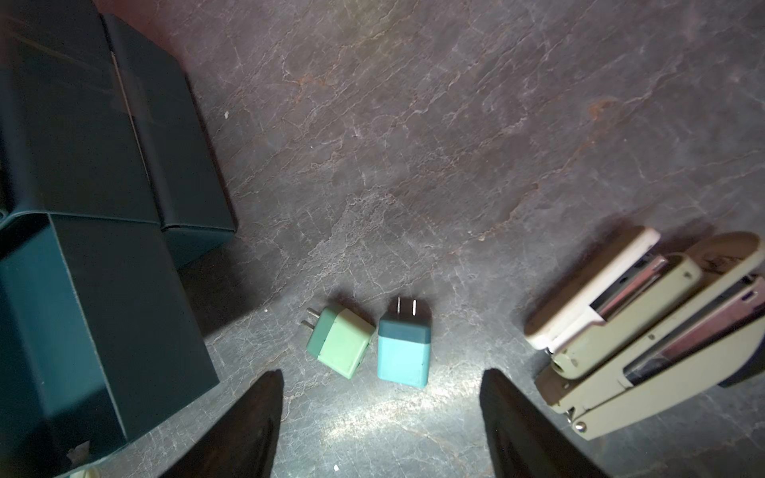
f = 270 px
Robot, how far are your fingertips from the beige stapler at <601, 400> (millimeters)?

171 millimeters

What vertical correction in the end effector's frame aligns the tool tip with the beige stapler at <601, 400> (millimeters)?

down 79 millimeters

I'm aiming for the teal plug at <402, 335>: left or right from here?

right

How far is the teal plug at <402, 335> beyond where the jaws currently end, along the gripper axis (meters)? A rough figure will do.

0.09 meters

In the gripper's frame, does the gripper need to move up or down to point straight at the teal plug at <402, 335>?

down

